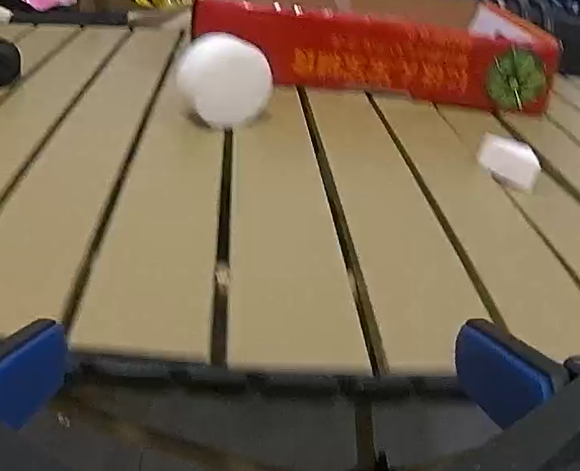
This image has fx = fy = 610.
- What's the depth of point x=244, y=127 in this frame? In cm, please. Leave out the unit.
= 43.5
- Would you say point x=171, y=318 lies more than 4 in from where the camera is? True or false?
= true
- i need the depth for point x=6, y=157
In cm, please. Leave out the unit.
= 34.8
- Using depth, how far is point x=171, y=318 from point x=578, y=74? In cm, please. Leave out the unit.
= 91.0
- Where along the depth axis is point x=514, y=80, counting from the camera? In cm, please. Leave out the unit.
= 52.1
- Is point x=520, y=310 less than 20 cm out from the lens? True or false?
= false
